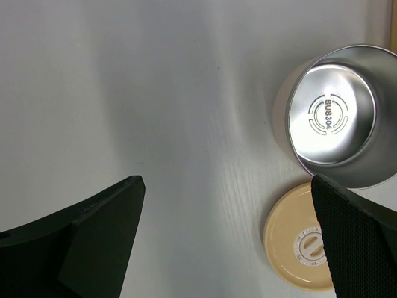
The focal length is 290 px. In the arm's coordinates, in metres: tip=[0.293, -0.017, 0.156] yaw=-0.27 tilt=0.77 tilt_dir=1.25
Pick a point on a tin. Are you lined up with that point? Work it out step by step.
Tin: at (354, 114)
Spot straight below the gripper: (219, 150)
Offset right in the image ≈ 0.131 m
Offset up in the image ≈ 0.034 m
Image right, in the arm's axes = (cos(yaw), sin(yaw)) = (cos(-0.27), sin(-0.27)) = (0.964, -0.267)
Image up, in the arm's axes = (-sin(yaw), cos(yaw)) = (0.267, 0.964)
Move = offset right × image right + offset up × image up = 0.131 × (0.964, -0.267) + 0.034 × (0.267, 0.964) = (0.135, -0.002) m
New position = tip + move = (0.293, -0.017) + (0.135, -0.002) = (0.428, -0.019) m
Distance to move = √(0.135² + (-0.002)²) = 0.135 m
Lined up (within 0.02 m)? 0.135 ≥ 0.02, so no
